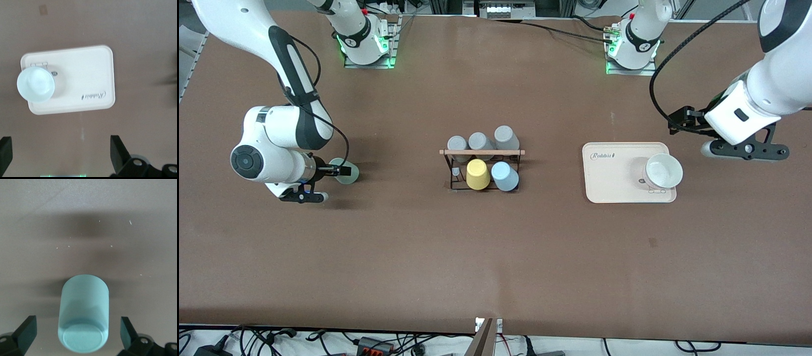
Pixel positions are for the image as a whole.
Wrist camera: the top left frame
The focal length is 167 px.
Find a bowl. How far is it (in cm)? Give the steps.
Pixel: (35, 83)
Opposite edges: (16, 84), (55, 84)
Size in the image = 55 − 16 = 39 px
Physical size ≈ 12.0 cm
Depth = focal length × physical size ÷ size in the image = 167 × 12.0 ÷ 39 = 51.4 cm
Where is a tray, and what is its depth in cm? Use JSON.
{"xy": [84, 78], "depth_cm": 56.9}
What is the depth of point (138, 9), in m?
0.512
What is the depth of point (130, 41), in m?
0.536
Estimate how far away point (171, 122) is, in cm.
60.2
